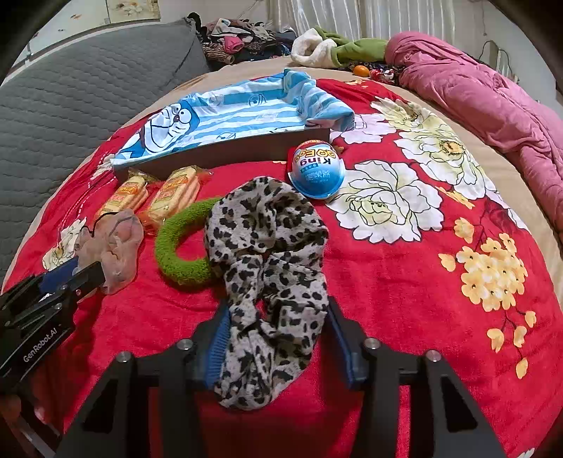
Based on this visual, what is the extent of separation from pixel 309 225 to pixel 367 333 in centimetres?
7.0

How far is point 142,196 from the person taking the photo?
8.80 inches

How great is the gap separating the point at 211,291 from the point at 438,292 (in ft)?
0.49

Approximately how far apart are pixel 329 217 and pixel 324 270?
5.0 centimetres

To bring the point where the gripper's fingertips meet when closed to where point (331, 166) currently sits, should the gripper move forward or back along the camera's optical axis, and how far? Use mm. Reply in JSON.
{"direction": "forward", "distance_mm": 41}

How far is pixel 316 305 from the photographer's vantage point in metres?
0.09

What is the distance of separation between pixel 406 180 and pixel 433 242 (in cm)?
7.4

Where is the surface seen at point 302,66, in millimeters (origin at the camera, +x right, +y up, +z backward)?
(109, 869, -772)

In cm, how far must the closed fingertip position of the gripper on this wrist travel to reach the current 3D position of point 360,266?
5.9

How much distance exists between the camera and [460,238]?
129mm

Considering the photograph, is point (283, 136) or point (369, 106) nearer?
point (283, 136)

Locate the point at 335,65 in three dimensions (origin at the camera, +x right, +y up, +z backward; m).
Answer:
(0.239, 0.776, -0.661)

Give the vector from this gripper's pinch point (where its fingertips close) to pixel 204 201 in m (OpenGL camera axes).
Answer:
(-0.063, 0.073, -0.039)

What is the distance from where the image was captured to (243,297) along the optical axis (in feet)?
0.32

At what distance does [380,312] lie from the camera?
0.12 meters

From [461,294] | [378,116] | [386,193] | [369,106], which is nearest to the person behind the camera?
[461,294]

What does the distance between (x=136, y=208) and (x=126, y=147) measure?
0.14 metres

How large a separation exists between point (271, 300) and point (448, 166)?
0.822 ft

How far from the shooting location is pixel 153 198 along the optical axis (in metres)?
0.19

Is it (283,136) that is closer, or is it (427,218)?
(427,218)

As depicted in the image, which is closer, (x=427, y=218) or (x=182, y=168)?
(x=427, y=218)

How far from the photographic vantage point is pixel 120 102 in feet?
1.95

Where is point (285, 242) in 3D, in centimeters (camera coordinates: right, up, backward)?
(0.3, 0.2, -11.2)

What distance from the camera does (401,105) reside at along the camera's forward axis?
31.2 centimetres

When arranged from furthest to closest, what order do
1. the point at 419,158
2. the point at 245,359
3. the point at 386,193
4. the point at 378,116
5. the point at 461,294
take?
the point at 378,116, the point at 419,158, the point at 386,193, the point at 461,294, the point at 245,359

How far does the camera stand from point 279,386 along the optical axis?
8.5 cm

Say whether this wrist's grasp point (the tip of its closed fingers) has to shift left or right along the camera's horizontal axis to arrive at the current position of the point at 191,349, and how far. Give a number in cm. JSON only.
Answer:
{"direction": "left", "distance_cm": 3.5}
